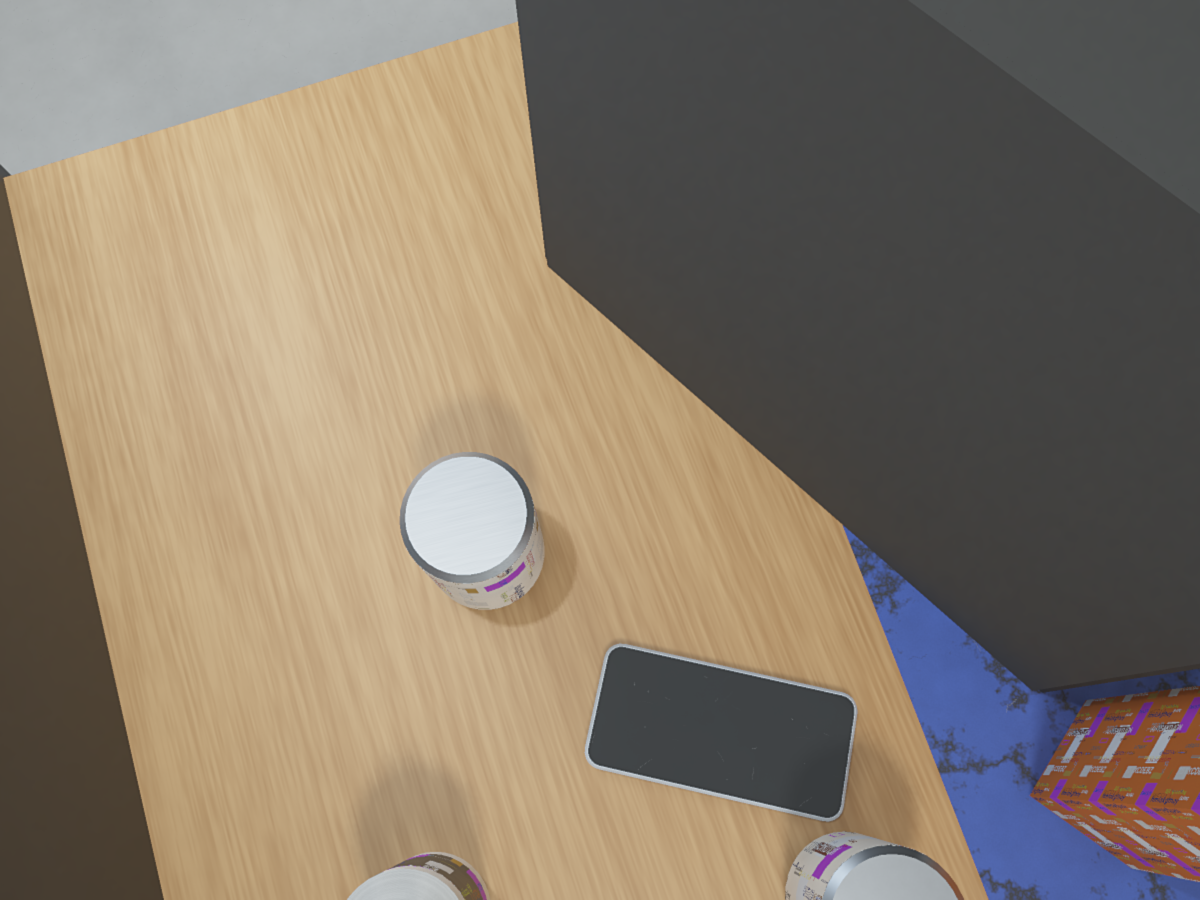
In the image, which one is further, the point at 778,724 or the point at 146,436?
the point at 146,436

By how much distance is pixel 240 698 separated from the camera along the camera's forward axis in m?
0.65

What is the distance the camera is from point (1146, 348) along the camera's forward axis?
33.6cm

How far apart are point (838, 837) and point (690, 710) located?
0.11 metres

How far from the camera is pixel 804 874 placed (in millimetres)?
572

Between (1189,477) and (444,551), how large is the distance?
1.158 feet

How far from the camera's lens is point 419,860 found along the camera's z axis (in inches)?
22.24

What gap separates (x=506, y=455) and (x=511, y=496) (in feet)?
0.41

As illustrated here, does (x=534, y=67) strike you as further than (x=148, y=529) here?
No

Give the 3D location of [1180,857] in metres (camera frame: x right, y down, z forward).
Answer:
(0.295, 0.207, 0.528)

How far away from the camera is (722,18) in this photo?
371 millimetres

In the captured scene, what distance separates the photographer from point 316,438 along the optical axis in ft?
2.28

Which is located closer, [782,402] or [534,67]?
[534,67]

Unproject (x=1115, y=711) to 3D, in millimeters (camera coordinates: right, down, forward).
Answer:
(293, 149, 591)

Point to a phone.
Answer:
[722,732]

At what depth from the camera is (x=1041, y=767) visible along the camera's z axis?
0.63 m

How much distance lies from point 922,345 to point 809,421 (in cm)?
15.5

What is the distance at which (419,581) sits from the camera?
0.67 metres
